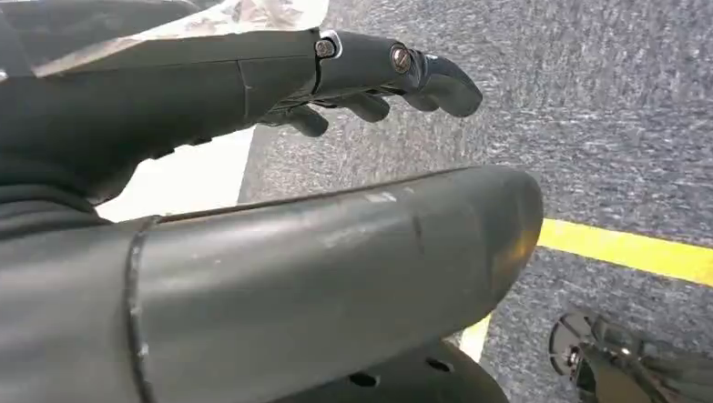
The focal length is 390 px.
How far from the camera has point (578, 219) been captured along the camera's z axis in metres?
0.594

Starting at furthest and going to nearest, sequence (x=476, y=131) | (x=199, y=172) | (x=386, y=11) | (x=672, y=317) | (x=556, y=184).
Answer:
(x=199, y=172), (x=386, y=11), (x=476, y=131), (x=556, y=184), (x=672, y=317)

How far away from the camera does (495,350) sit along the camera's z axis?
26.18 inches

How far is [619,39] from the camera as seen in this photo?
59.0 cm

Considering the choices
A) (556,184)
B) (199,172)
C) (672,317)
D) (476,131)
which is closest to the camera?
(672,317)

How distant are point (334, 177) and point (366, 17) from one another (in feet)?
1.531

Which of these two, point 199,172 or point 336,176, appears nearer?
point 336,176

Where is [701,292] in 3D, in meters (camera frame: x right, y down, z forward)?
(0.428, 0.113, 0.466)

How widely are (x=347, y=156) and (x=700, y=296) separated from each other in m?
0.818

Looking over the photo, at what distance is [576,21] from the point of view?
2.127ft

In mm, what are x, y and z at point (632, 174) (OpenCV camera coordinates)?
(395, -39, 545)

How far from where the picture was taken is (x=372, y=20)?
109.8 cm

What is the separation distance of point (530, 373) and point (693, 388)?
21.6cm

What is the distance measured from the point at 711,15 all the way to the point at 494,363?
1.953 ft

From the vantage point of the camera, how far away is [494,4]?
2.584 ft

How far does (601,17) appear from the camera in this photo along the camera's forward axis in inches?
24.28

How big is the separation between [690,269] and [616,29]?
374 mm

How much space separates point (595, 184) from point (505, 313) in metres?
0.256

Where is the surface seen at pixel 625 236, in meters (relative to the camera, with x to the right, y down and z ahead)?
(0.382, 0.051, 0.541)

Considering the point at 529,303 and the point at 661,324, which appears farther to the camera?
the point at 529,303

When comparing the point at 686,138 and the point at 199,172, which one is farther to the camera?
the point at 199,172

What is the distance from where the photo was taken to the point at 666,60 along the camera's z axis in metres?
0.537

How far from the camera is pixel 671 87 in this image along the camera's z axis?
52.6 centimetres
